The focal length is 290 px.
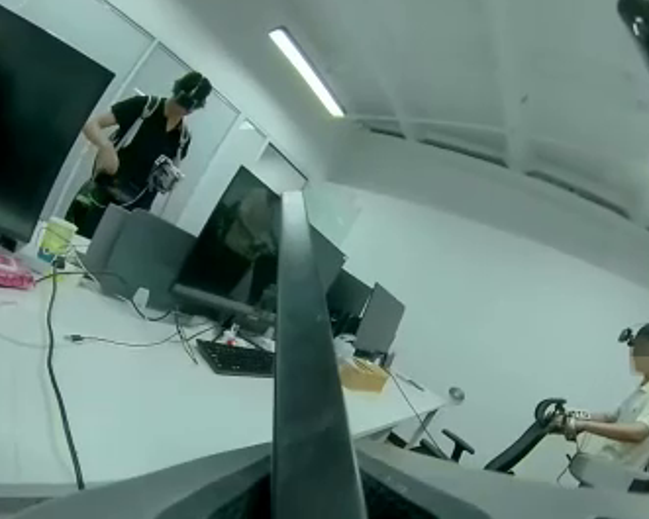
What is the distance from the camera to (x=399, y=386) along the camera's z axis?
5.332ft

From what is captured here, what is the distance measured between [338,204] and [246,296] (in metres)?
3.45

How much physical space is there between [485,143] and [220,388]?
4.21 meters

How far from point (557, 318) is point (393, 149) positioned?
10.256 ft

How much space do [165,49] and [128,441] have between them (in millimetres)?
3498

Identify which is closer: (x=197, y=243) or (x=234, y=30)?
(x=197, y=243)

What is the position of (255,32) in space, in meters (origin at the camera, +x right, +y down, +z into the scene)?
(-0.758, -2.698, 3.048)

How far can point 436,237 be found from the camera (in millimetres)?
3550

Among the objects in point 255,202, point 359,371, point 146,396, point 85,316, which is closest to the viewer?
point 146,396

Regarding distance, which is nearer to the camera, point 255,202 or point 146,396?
point 146,396

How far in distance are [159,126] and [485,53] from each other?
9.307ft

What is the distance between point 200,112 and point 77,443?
11.391 feet

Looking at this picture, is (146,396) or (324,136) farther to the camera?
(324,136)

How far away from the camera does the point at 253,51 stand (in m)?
3.14

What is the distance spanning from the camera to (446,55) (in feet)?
8.72

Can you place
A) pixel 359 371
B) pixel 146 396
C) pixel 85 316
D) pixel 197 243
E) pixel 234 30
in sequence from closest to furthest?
pixel 146 396 < pixel 85 316 < pixel 197 243 < pixel 359 371 < pixel 234 30

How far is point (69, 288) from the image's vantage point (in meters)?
0.58

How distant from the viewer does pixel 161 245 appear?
744mm

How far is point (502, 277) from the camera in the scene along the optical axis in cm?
306.8

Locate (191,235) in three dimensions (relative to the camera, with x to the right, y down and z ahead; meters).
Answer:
(-0.378, -0.073, 0.800)

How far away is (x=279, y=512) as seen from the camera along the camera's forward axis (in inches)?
2.23

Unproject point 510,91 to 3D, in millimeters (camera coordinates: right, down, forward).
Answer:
(1746, -1620, 2419)

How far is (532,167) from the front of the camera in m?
3.25
